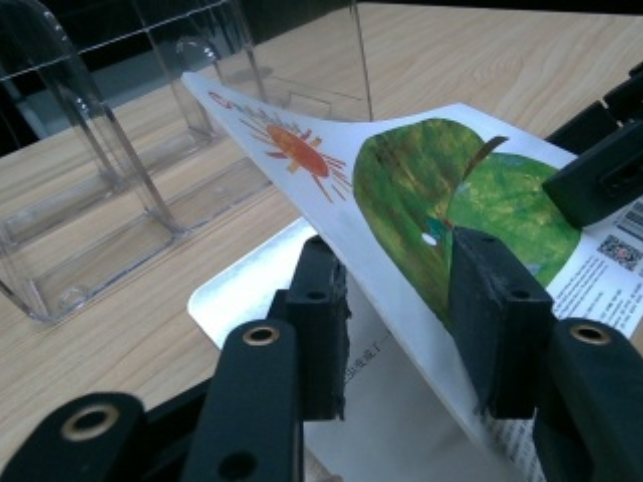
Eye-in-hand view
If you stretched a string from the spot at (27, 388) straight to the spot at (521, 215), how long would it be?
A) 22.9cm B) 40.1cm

A)

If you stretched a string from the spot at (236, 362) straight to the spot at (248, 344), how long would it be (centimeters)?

0.5cm

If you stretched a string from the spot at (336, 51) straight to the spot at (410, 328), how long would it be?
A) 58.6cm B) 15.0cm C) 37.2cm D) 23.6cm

D)

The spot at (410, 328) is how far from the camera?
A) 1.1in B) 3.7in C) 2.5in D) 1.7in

B)

